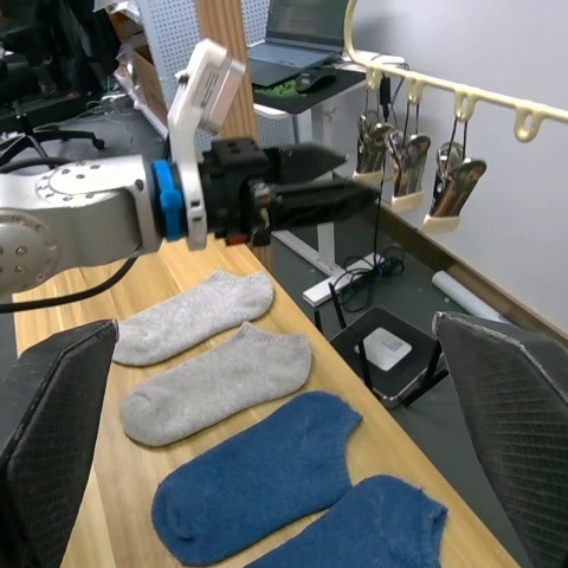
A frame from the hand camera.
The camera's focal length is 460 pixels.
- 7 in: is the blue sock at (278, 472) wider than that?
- No
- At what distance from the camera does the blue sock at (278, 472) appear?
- Its depth is about 13.9 in.
